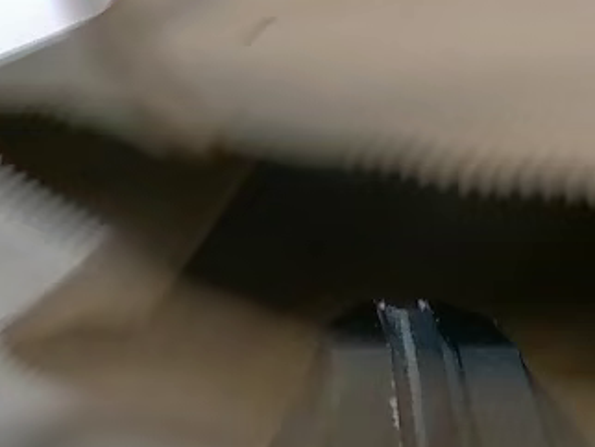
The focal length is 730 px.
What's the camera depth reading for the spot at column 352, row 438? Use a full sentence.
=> The camera sees the spot at column 352, row 438 at a depth of 6.2 cm.
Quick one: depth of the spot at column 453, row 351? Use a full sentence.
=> The camera sees the spot at column 453, row 351 at a depth of 7.2 cm.
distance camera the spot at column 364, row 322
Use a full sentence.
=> The range from the camera to the spot at column 364, row 322 is 7.8 cm.
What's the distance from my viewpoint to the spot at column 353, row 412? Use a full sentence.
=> The camera's distance to the spot at column 353, row 412 comes out to 6.5 cm.
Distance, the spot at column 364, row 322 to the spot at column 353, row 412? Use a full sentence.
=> As the crow flies, the spot at column 364, row 322 to the spot at column 353, row 412 is 1.5 cm.
